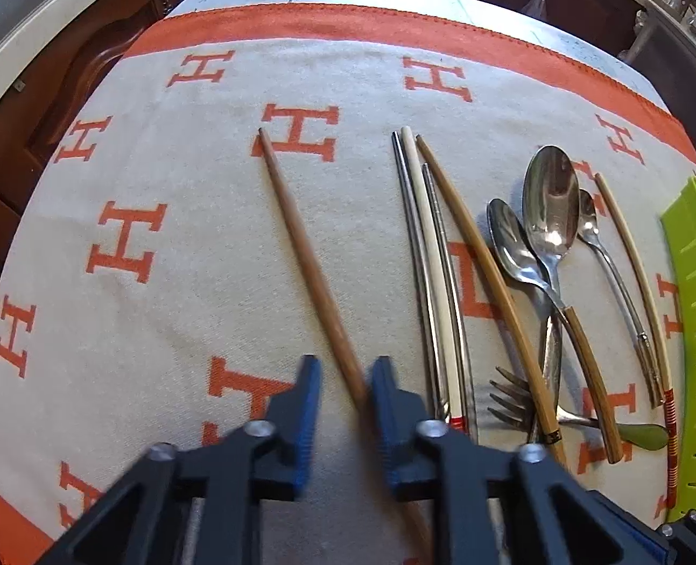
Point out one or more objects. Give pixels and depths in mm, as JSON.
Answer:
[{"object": "H-patterned cloth", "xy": [152, 260], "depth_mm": 143}, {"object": "dark brown wooden chopstick", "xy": [302, 254], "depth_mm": 145}]

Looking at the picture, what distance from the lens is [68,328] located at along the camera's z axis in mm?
129

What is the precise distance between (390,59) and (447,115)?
6.8cm

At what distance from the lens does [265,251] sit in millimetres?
146

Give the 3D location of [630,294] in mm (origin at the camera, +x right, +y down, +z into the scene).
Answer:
(169, 8, 145)

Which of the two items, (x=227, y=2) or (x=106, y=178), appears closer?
(x=106, y=178)

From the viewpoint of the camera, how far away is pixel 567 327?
12.5cm

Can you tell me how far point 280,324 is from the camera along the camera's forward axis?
0.135 m

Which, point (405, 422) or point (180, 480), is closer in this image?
point (180, 480)

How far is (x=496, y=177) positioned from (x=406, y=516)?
0.573 ft

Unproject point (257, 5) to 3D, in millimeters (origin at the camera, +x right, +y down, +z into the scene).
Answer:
(-89, -270, 230)

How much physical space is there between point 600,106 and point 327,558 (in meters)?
0.381

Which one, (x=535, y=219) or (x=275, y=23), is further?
(x=275, y=23)

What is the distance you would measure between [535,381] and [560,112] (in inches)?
8.08

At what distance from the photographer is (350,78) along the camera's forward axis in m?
0.188

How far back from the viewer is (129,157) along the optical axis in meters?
0.165

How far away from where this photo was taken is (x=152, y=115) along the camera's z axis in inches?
6.97

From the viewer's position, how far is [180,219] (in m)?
0.150
